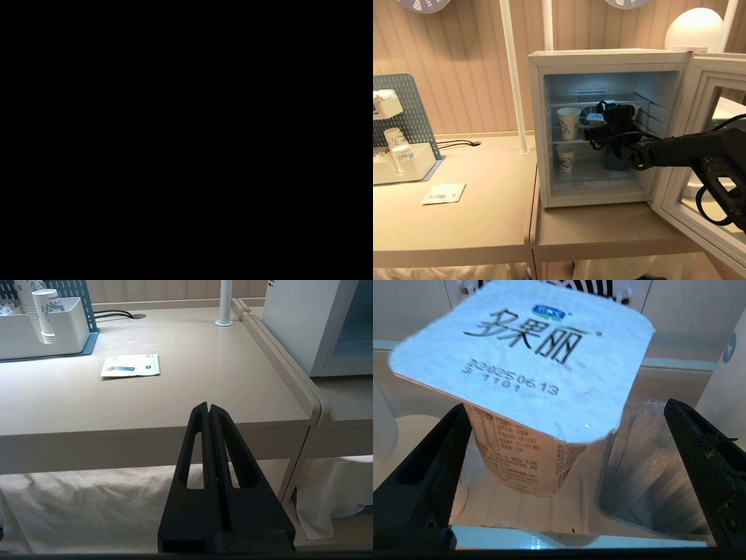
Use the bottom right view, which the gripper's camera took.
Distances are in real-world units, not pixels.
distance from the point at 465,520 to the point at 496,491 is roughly 4.0 cm
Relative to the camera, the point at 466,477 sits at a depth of 27.4 cm.
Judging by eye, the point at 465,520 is 24.7 cm from the camera.
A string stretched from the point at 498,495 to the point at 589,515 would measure 9.7 cm.
